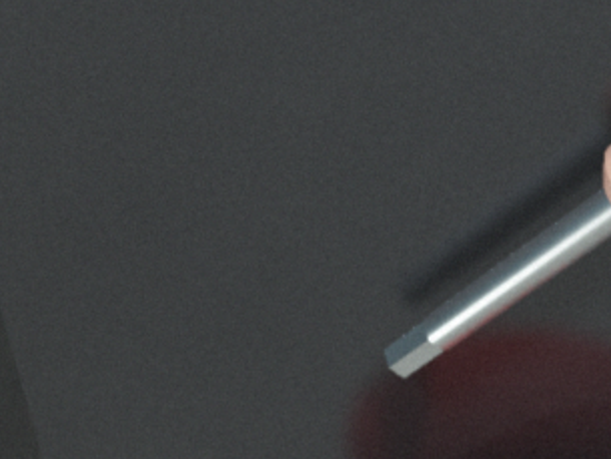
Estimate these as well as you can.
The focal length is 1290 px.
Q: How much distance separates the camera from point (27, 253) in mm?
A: 221 millimetres
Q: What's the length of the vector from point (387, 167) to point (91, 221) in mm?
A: 50 millimetres
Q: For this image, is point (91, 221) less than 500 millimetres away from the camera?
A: Yes
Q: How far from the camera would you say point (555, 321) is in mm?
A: 211 millimetres
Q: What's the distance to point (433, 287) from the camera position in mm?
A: 210 millimetres
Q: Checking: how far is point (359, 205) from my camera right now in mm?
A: 202 millimetres
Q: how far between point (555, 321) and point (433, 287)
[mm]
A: 21 millimetres
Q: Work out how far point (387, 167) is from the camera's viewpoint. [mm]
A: 196 millimetres
